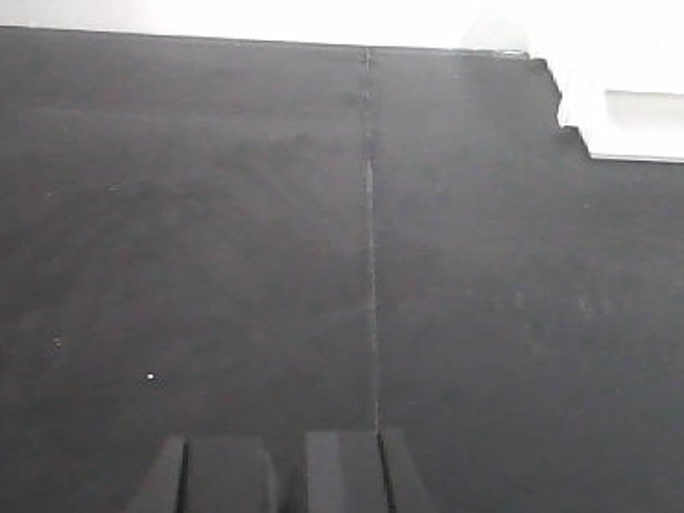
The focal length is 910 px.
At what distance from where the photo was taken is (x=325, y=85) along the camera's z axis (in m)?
0.658

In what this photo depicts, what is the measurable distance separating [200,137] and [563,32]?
0.265 m

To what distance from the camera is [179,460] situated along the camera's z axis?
10.4 centimetres

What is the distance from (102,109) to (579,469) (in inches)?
15.66

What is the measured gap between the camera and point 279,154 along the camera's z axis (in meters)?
0.555

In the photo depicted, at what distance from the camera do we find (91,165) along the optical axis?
20.81 inches

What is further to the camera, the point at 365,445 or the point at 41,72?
the point at 41,72

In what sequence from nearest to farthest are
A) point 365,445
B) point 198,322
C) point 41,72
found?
point 365,445
point 198,322
point 41,72

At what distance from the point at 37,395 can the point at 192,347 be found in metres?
0.067

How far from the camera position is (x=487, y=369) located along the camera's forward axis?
38.4 cm

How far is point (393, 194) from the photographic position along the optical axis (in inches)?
20.33

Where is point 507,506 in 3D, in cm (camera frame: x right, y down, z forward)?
(5.7, 8.7, 31.9)

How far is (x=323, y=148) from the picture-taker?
1.860ft

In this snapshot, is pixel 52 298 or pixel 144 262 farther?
pixel 144 262

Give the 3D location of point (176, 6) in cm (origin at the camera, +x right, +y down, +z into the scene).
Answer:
(-13.5, -20.3, 73.7)

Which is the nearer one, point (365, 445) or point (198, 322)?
point (365, 445)

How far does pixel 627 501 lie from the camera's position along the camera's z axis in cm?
32.7

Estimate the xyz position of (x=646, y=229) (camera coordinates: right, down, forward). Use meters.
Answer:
(0.161, -0.014, 0.497)

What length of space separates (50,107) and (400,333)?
1.056 feet

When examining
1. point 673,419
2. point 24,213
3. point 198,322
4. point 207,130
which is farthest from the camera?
point 207,130

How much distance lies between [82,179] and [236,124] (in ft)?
0.395

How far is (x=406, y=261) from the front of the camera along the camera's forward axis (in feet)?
1.497

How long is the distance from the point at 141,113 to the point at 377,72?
186 millimetres
